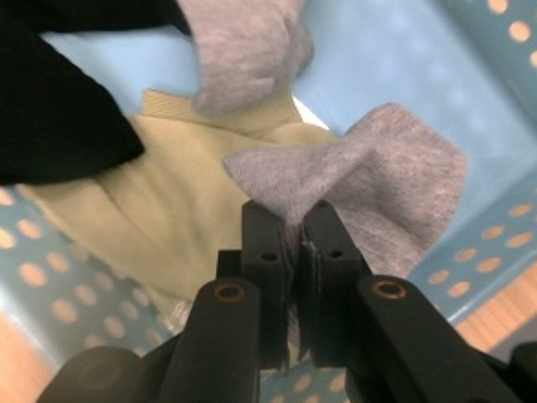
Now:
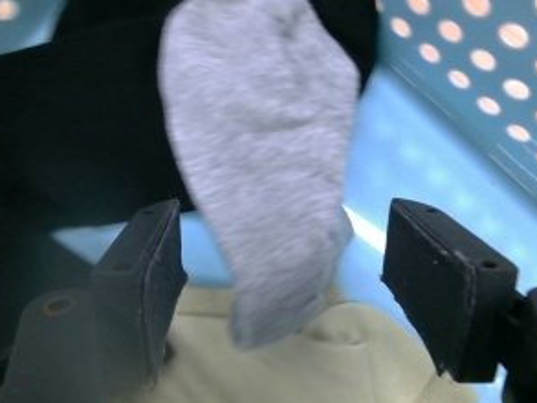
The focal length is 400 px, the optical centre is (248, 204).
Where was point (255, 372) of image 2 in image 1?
[214, 173]
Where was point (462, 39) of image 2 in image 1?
out of view
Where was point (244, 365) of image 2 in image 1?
[205, 165]
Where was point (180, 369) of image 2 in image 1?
[148, 166]
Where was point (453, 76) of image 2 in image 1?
out of view
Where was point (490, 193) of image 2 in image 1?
[444, 41]
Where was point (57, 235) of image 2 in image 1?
[43, 37]
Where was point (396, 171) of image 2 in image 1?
[362, 11]
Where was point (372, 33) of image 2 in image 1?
out of view
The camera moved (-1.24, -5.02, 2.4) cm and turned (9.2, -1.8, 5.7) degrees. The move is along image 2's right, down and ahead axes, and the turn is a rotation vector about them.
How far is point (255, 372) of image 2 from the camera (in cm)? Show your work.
Match in image 1: (214, 173)
Lens distortion: small
Without the rotation = (214, 173) rotated by (-9.2, 1.8, -5.7) degrees = (227, 240)
Disparity in y = 240 − 372 = -132 px
Pixels from centre = 240 − 204 = 36 px
Depth = (focal length × move down − pixels from centre × move ahead) / disparity = (400 × (-5.02) − 36 × 2.4) / (-132) = (-2008 − 86.4) / (-132) = -2094.4 / (-132) = 15.9 cm
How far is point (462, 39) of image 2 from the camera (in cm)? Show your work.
Match in image 1: out of view, so can't triangulate
Depth by eye ≈ 14.0 cm
